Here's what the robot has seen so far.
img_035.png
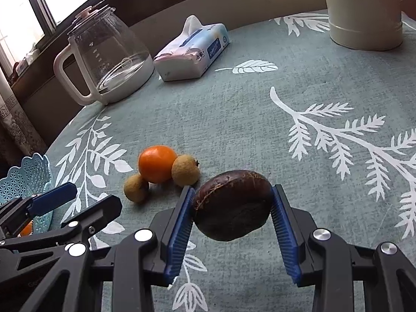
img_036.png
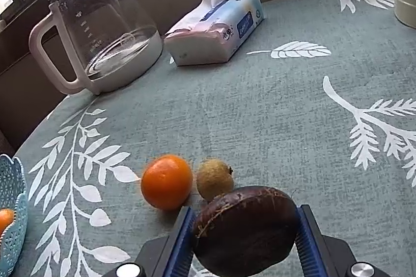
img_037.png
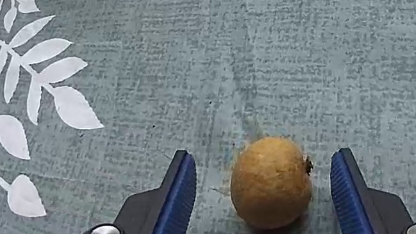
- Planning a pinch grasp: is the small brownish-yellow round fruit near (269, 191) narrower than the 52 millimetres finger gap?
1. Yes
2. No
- 1
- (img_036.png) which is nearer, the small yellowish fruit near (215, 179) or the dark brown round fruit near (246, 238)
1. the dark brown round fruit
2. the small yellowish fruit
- 1
